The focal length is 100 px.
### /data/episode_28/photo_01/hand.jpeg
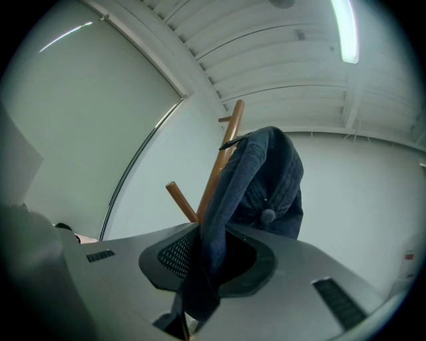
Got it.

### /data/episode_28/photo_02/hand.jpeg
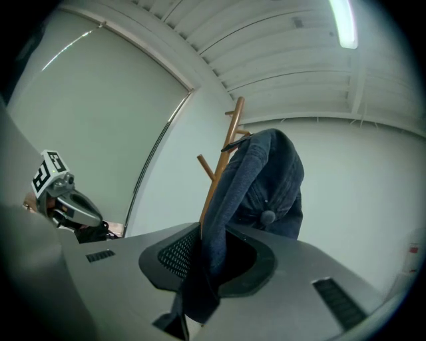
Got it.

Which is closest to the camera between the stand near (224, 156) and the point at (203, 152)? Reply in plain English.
Depth-wise, of the stand near (224, 156) and the point at (203, 152), the nearer is the stand near (224, 156).
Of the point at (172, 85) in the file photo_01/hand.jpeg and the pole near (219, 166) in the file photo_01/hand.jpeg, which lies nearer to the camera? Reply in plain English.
Between the point at (172, 85) in the file photo_01/hand.jpeg and the pole near (219, 166) in the file photo_01/hand.jpeg, the one more in the foreground is the pole near (219, 166) in the file photo_01/hand.jpeg.
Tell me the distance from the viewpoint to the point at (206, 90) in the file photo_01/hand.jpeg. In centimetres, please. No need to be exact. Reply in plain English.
The z-distance from the camera to the point at (206, 90) in the file photo_01/hand.jpeg is 113 cm.
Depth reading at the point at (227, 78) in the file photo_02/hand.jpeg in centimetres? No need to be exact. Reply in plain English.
The estimated depth of the point at (227, 78) in the file photo_02/hand.jpeg from the camera is 115 cm.
